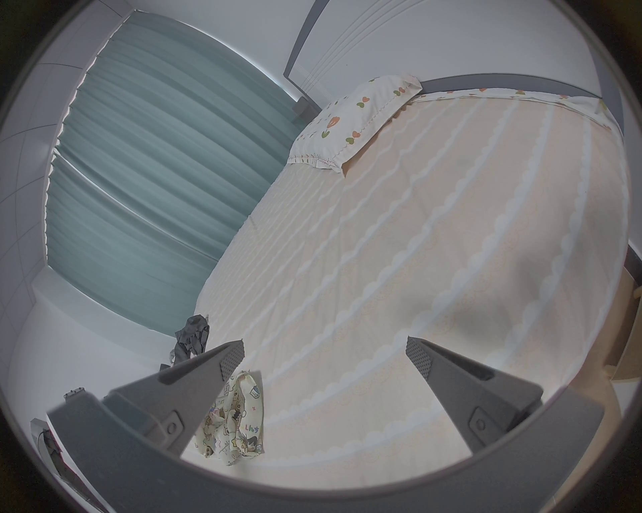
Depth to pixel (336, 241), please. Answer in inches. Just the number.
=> 13.0
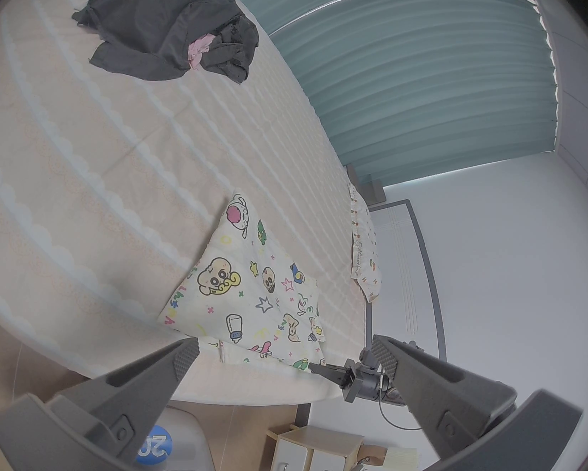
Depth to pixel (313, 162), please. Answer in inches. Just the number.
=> 29.8
